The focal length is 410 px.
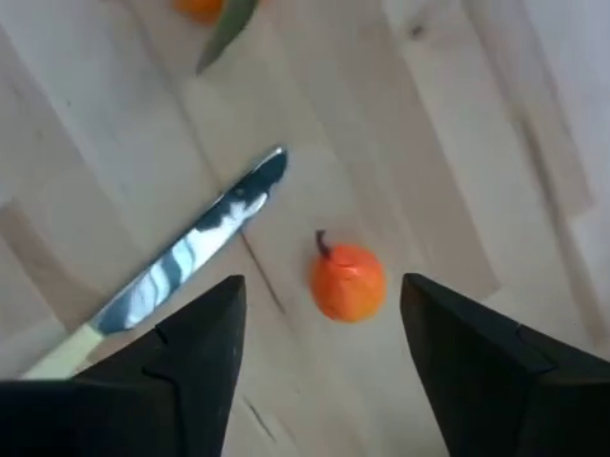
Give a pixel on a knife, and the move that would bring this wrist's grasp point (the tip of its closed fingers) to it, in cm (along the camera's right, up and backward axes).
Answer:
[188,255], offset (-5.6, 0.7, -6.0)

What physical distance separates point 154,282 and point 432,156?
0.426 ft

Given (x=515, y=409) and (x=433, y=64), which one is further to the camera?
(x=433, y=64)

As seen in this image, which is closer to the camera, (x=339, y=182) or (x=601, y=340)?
(x=339, y=182)

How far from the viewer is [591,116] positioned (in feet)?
0.62

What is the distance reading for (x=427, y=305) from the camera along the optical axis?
0.298 feet

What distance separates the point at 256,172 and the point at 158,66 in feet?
0.18

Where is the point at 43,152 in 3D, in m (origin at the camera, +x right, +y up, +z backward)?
(-0.102, 0.029, -0.157)

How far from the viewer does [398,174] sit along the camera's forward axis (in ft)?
0.59

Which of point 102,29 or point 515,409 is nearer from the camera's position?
point 515,409

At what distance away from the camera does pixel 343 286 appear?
0.17 m

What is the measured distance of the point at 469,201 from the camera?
0.614ft

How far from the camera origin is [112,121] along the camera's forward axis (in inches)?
6.26

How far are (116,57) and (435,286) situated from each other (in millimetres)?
142

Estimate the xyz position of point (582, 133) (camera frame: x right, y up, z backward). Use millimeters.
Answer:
(126, 43, -190)

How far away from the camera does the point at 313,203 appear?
0.18 meters

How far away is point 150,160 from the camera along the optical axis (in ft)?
0.54
